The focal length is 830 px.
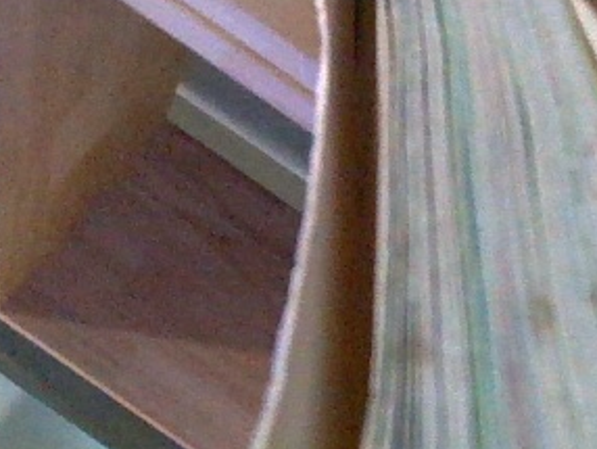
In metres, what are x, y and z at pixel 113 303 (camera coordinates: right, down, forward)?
(-0.186, 0.080, 0.840)

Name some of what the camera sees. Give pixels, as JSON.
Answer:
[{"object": "book", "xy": [476, 237]}]

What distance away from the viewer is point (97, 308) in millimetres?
833

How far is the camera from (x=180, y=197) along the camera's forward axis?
900mm

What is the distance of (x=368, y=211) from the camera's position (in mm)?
68

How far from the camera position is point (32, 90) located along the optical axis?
1.733ft

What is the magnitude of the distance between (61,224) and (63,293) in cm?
7.3

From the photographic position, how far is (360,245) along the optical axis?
0.068 m

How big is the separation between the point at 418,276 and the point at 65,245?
821 millimetres

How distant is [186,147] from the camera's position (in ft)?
3.030

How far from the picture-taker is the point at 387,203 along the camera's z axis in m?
0.066

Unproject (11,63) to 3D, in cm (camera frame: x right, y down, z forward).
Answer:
(-16.3, -9.2, 47.4)

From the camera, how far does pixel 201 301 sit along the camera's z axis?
865mm
